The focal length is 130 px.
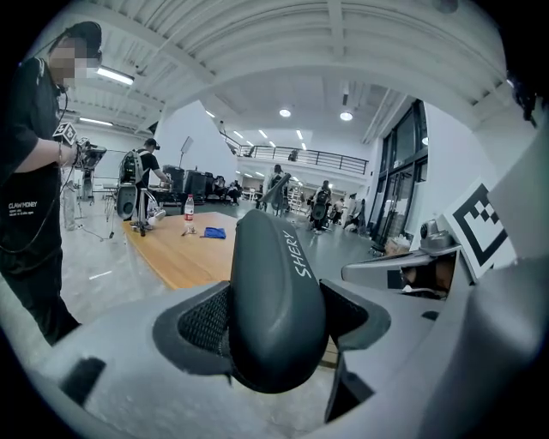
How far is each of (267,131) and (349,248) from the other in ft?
22.080

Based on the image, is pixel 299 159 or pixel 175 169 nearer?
pixel 175 169

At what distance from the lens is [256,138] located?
6423 millimetres

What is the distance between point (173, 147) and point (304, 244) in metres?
4.174

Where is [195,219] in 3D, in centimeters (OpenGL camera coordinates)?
(-71.0, -0.1, -106.0)

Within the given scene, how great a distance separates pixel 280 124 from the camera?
5.865 m

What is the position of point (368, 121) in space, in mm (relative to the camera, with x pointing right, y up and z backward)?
(4093, 4256, -4091)

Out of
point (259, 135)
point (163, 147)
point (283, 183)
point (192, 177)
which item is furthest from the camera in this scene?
point (259, 135)

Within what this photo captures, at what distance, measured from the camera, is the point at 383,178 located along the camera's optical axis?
433.9 centimetres

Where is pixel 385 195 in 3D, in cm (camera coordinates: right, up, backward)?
(408.0, 87.7, -385.9)

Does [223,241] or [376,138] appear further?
[376,138]

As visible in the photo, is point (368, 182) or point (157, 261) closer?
point (157, 261)

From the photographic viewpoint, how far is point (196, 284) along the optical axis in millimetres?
386

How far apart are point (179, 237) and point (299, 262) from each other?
82.4cm

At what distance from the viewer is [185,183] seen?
3.531 m

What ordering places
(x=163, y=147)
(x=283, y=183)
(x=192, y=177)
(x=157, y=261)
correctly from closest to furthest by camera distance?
(x=157, y=261) < (x=283, y=183) < (x=163, y=147) < (x=192, y=177)

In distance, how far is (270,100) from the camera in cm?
452.3

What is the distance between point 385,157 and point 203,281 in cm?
705.3

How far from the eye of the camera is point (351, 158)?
5.521m

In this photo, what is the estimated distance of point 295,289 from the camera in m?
0.068

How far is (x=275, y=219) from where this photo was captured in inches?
4.46

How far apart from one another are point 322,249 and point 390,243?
64.33 inches

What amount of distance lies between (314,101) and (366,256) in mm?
5963
